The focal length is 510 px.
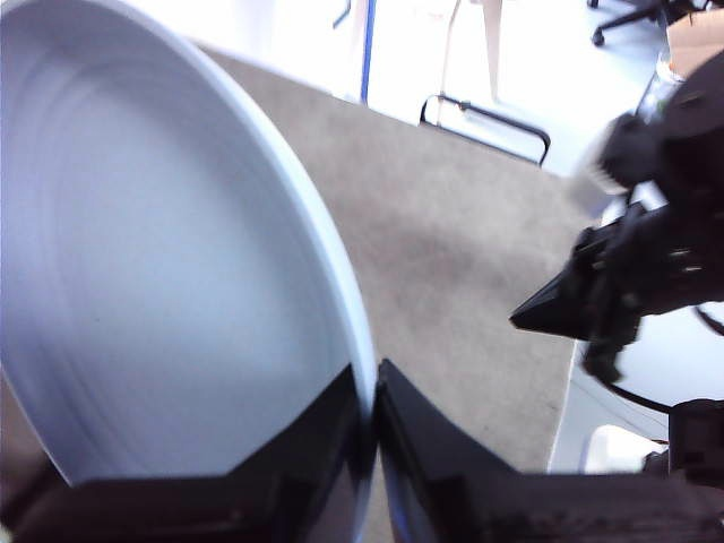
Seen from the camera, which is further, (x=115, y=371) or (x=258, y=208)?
(x=115, y=371)

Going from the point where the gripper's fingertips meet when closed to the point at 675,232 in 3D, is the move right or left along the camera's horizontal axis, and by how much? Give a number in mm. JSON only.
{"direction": "right", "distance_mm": 166}

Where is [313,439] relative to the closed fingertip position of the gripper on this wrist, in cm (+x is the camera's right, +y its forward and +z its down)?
(-1.1, -3.3, 0.0)

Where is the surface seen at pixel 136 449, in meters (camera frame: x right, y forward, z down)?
(-0.090, 0.198, 0.068)

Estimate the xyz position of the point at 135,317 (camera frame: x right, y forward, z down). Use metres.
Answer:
(-0.083, 0.182, 0.016)

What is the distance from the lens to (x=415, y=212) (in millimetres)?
732

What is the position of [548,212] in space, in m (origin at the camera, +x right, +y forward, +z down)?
(0.261, 0.757, -0.088)

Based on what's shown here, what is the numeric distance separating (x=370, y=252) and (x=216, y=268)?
52.6cm

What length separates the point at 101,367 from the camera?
198mm

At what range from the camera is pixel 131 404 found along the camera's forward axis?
7.66 inches

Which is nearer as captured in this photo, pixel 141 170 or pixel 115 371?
pixel 141 170

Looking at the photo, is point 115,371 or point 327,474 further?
point 115,371

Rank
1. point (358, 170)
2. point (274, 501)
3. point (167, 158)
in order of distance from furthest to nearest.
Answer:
point (358, 170) → point (167, 158) → point (274, 501)

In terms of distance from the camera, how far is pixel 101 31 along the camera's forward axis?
140 mm

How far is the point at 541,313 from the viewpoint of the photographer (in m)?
0.39

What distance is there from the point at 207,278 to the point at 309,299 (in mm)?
40

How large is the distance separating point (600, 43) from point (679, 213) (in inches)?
107.94

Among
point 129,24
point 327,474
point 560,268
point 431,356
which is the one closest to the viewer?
point 327,474

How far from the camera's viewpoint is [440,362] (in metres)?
0.60

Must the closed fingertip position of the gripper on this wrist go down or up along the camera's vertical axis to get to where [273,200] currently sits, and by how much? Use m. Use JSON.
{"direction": "up", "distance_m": 0.049}

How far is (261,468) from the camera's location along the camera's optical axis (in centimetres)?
8.1

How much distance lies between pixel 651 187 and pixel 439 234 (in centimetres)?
43.2

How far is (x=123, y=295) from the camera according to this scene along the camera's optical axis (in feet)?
0.59

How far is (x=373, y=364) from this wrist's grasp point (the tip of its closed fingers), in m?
0.01

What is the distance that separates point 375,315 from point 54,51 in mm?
502

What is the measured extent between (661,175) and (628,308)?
3.70 inches

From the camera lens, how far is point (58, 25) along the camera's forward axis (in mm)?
144
